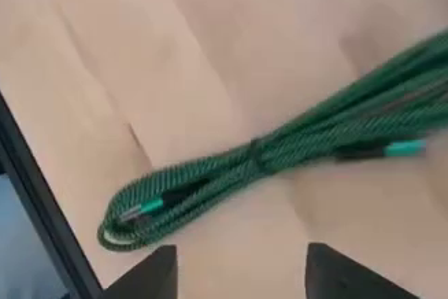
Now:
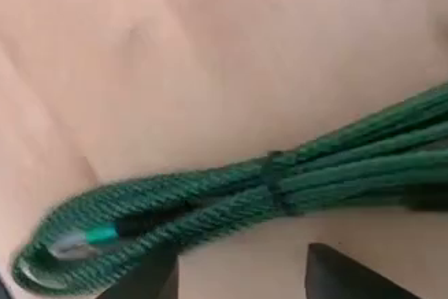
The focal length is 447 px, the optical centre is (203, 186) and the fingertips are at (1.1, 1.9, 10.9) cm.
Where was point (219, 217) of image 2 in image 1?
[226, 184]
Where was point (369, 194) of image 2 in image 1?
[312, 156]
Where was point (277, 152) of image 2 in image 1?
[258, 139]
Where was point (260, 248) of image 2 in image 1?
[252, 202]
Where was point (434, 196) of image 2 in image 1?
[348, 152]
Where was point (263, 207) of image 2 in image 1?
[252, 173]
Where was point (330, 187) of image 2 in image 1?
[290, 155]
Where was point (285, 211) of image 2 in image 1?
[265, 172]
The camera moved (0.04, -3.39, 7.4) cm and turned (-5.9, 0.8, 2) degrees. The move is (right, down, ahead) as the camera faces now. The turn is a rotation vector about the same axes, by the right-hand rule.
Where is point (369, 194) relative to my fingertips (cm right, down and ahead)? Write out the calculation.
Match in image 1: (312, 156)
Lens distortion: small
Without the rotation = (312, 156) rotated by (5.9, -0.8, -2) degrees = (305, 106)
Parallax in y = 106 - 194 = -88 px
Pixels from centre = 106 - 186 = -80 px
Depth = (focal length * move down - pixels from centre * move ahead) / parallax = (447 * (-3.39) - (-80) * 7.4) / (-88) = (-1515.33 - (-592)) / (-88) = -923.33 / (-88) = 10.5 cm
Right of the camera = (x - centre x) * depth / focal length = (369 - 203) * 10.5 / 447 = 3.9 cm
Down from the camera = (y - centre y) * depth / focal length = (194 - 186) * 10.5 / 447 = 0.2 cm
Offset = (right, down, depth) - fingertips = (3.9, 0.2, 10.5) - (1.1, 1.9, 10.9) = (2.8, -1.7, -0.4) cm
Would closing now pinch that exact spot? maybe
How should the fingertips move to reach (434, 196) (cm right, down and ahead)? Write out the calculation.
Match in image 1: (348, 152)
Lens distortion: small
Without the rotation = (348, 152) rotated by (5.9, -0.8, -2) degrees = (341, 100)
Parallax in y = 100 - 196 = -96 px
Pixels from centre = 100 - 186 = -86 px
Depth = (focal length * move down - pixels from centre * move ahead) / parallax = (447 * (-3.39) - (-86) * 7.4) / (-96) = (-1515.33 - (-636.4)) / (-96) = -878.93 / (-96) = 9.2 cm
Right of the camera = (x - centre x) * depth / focal length = (434 - 203) * 9.2 / 447 = 4.8 cm
Down from the camera = (y - centre y) * depth / focal length = (196 - 186) * 9.2 / 447 = 0.2 cm
Offset = (right, down, depth) - fingertips = (4.8, 0.2, 9.2) - (1.1, 1.9, 10.9) = (3.7, -1.7, -1.7) cm
Would closing now pinch that exact spot? no
